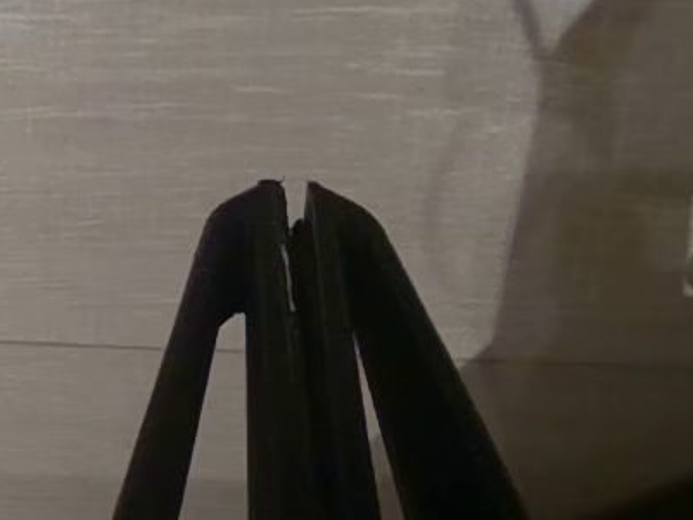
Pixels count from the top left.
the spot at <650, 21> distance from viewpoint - 48 centimetres
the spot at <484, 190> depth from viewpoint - 50 centimetres
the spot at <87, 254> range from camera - 49 centimetres
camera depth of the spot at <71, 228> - 48 centimetres
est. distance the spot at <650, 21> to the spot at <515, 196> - 9 centimetres
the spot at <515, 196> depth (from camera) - 50 centimetres
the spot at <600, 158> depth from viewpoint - 50 centimetres
